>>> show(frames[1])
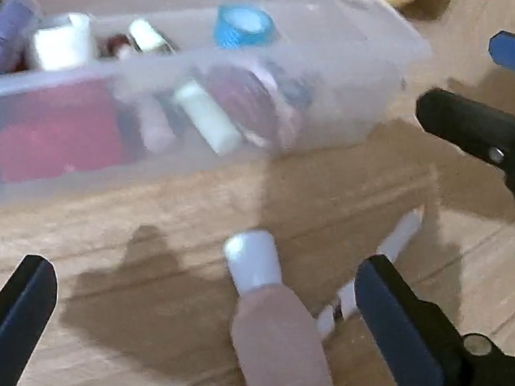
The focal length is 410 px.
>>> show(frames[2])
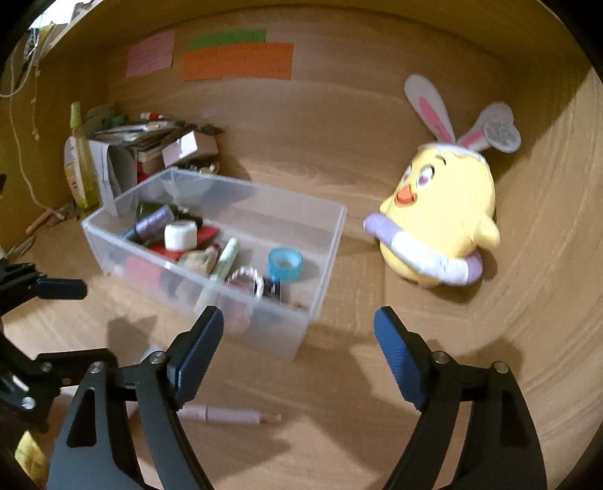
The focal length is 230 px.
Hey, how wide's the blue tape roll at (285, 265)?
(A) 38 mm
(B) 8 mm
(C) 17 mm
A

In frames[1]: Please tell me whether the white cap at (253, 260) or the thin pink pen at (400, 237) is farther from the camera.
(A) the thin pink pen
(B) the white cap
A

